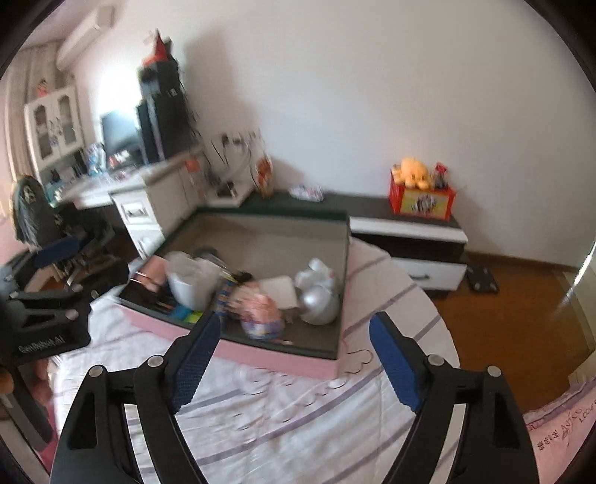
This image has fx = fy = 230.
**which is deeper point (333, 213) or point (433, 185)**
point (433, 185)

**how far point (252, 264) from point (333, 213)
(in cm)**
14.6

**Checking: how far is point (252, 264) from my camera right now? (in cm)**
33.9

